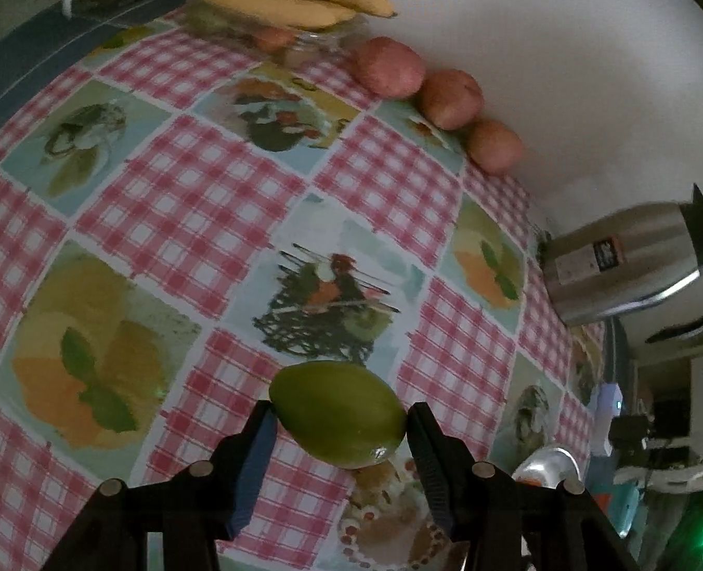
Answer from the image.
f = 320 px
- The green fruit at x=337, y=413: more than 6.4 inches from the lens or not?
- no
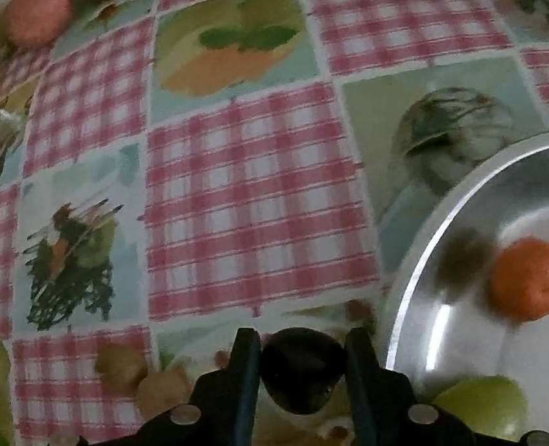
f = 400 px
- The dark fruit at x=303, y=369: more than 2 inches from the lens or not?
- yes
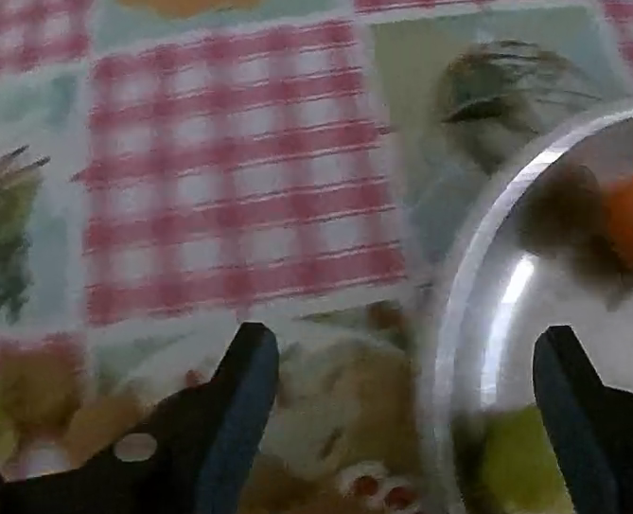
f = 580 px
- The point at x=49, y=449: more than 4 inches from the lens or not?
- yes
